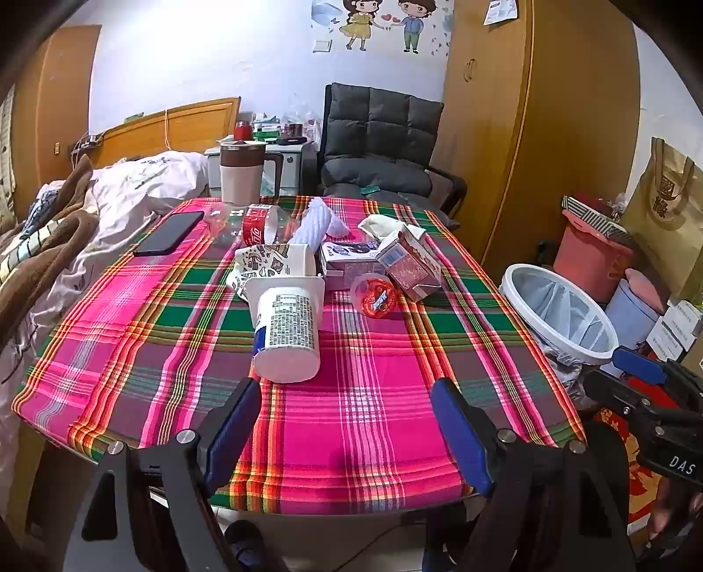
- the table near (374,418) depth value: 6.9 in.
- distance point (287,322) to the tipped yogurt cup near (287,328): 0.2 in.
- the tipped yogurt cup near (287,328) z-depth: 6.7 in.
- sensor-to-point (287,322) distance: 6.9 in.
- point (513,267) camera distance: 15.5 in.
- point (270,299) compared to point (299,109), nearer: Point (270,299).
- point (323,328) to point (210,424) depth separation: 6.7 in.
- point (221,311) camera range: 9.7 in.
